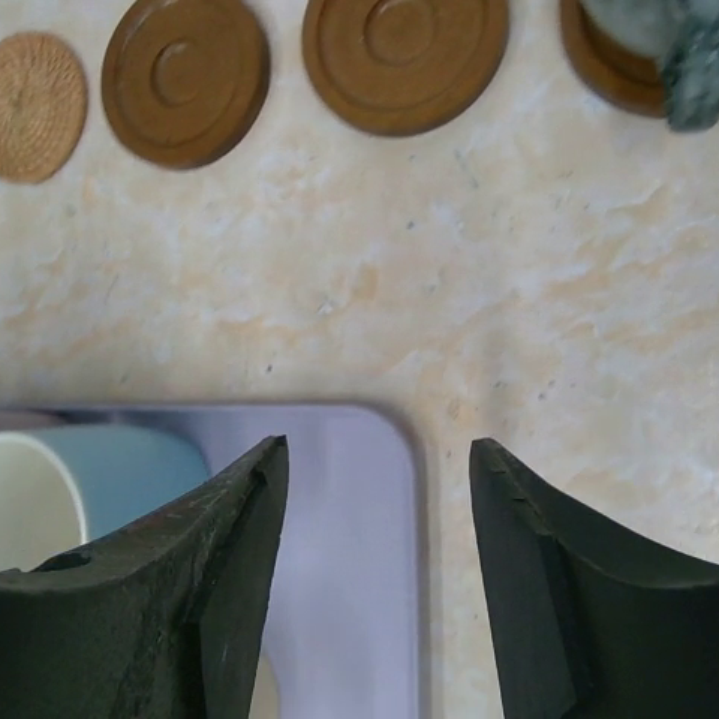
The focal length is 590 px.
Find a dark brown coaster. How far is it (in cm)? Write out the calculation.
Pixel: (399, 66)
Edge pixels: (307, 68), (496, 68)
Size in pixels = 496 - 307 = 189 px
Actual size ≈ 10.0 cm
Distance from the camera = focal length * actual size / size in pixels = 590 * 10.0 / 189 = 31.2 cm
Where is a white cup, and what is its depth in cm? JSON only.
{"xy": [39, 493], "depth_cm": 28.8}
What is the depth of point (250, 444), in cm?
32.7
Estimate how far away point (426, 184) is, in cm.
30.0
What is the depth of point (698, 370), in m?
0.261
